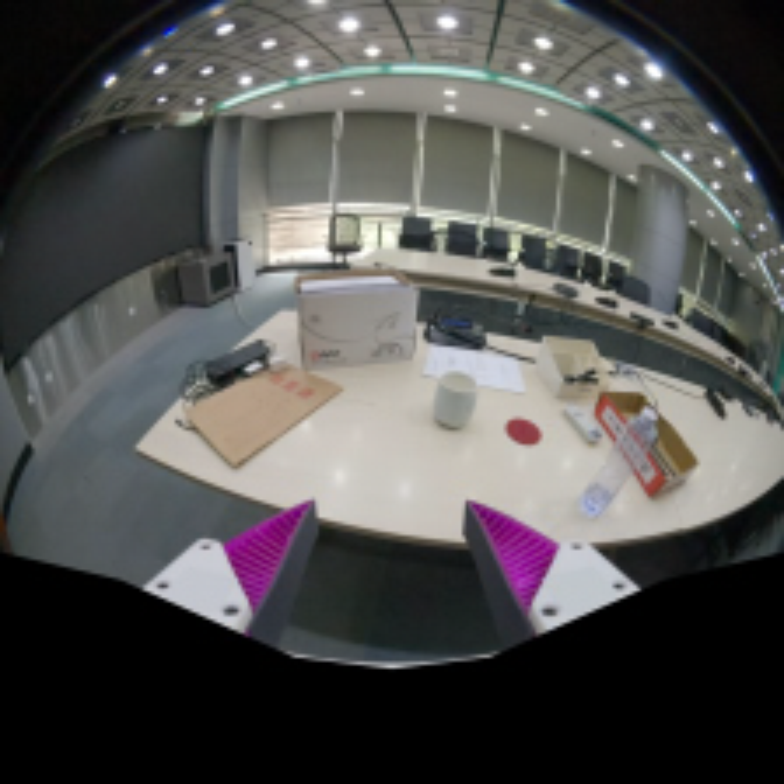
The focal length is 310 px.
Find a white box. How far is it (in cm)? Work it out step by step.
Location: (355, 323)
Opposite edges: (299, 320), (414, 320)
Size in pixels = 414 − 299 = 115 px
True size ≈ 30.9 cm
Distance = focal length × true size / size in pixels = 310 × 30.9 / 115 = 83.3 cm
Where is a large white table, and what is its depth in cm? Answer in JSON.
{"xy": [369, 463], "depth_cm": 57.0}
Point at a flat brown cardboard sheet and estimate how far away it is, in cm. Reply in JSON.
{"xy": [257, 411], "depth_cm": 65.9}
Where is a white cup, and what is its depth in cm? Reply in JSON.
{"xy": [453, 400], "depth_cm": 61.9}
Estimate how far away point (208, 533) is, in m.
1.051
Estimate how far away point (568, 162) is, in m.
3.803
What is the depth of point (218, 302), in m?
3.468
